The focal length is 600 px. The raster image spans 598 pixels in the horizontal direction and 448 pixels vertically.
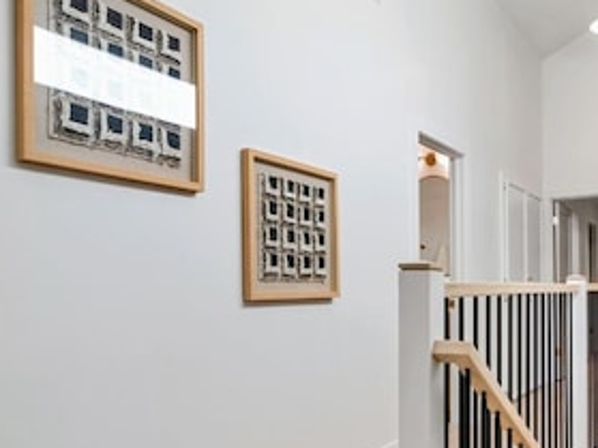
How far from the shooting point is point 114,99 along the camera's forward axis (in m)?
2.13

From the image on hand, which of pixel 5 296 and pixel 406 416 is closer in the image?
pixel 406 416

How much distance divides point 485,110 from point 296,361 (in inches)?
131

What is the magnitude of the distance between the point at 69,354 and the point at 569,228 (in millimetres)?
6434

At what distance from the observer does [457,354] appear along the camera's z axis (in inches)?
57.8

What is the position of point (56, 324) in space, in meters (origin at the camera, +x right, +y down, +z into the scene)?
(-0.72, 0.32, 1.91)

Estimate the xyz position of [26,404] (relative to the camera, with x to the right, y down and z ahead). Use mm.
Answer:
(-773, 531, 1801)

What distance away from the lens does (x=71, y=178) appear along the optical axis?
201 centimetres

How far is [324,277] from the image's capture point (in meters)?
2.98

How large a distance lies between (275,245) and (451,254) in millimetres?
2191

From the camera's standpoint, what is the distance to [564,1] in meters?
5.77

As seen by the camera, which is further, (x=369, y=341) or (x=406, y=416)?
(x=369, y=341)

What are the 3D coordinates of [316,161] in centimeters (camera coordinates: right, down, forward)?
(10, -29, 304)

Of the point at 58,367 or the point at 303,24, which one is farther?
the point at 303,24

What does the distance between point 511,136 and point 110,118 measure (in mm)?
4514

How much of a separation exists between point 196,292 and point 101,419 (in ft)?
1.91

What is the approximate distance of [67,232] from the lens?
6.48 feet

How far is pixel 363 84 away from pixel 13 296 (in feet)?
7.47

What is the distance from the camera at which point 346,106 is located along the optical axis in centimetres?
332

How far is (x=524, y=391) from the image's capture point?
97.1 inches

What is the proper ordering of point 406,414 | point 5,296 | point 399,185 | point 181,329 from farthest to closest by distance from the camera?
point 399,185 → point 181,329 → point 5,296 → point 406,414

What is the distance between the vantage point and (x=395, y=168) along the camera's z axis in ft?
12.1

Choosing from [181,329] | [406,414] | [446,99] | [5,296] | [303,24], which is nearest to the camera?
[406,414]
